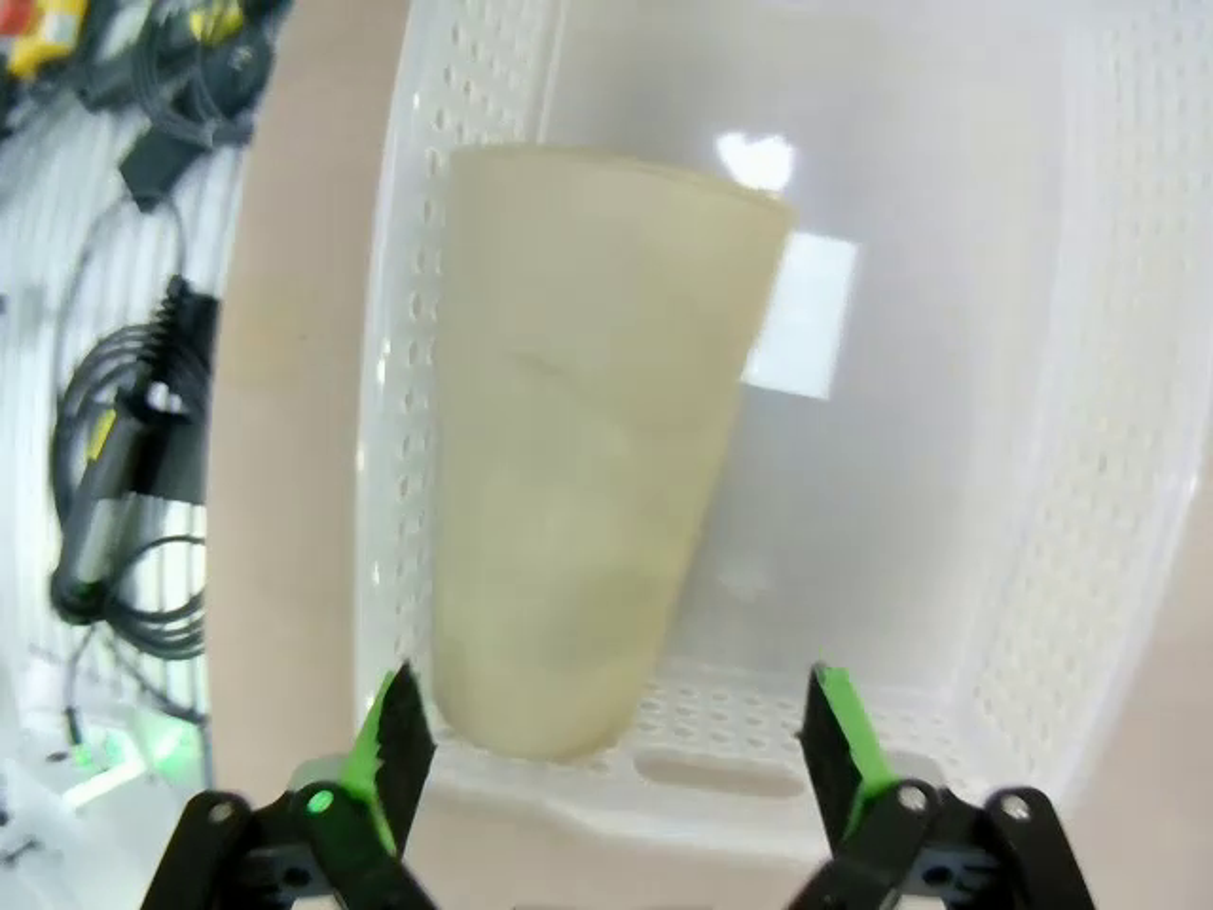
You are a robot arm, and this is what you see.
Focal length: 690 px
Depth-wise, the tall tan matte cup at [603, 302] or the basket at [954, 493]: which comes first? the tall tan matte cup
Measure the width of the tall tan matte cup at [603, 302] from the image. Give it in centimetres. approx. 6.6cm
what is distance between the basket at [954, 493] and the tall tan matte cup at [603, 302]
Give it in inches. approx. 6.4in
